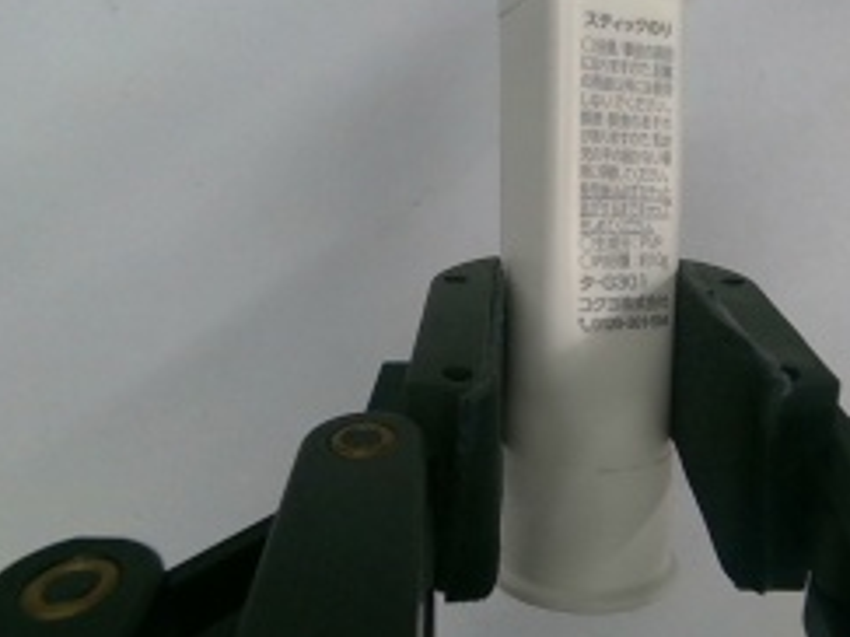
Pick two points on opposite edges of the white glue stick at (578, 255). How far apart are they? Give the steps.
Physical size ≈ 2.3 cm
Endpoints: (501, 255), (676, 255)
Size in the image = 676 - 501 = 175 px
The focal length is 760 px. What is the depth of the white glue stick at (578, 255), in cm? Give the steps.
Distance from the camera = focal length × physical size / size in the image = 760 × 2.3 / 175 = 10.0 cm
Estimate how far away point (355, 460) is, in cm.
7.1
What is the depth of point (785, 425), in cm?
7.7
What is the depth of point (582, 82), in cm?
9.4
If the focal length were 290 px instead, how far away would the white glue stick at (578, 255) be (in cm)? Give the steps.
Distance from the camera = focal length × physical size / size in the image = 290 × 2.3 / 175 = 3.8 cm
